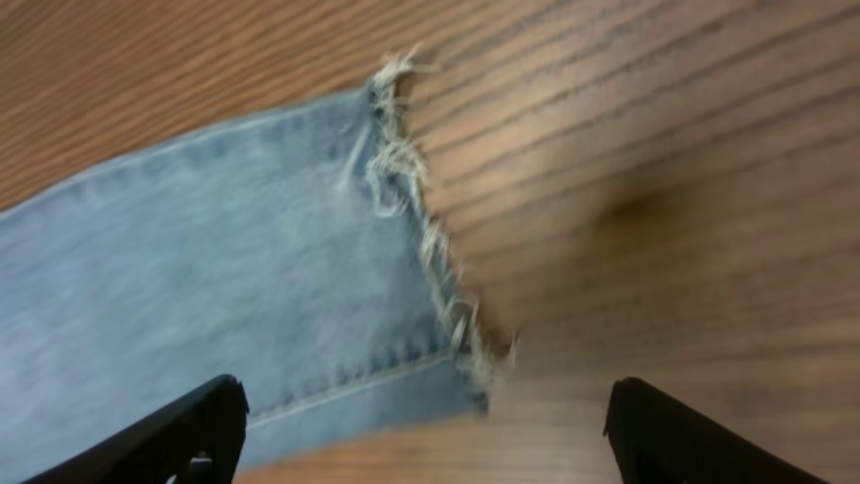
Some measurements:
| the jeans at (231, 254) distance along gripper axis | 97 mm |
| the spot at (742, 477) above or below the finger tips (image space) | Below |
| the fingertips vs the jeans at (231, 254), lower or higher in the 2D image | Lower |
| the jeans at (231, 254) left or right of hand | Left |
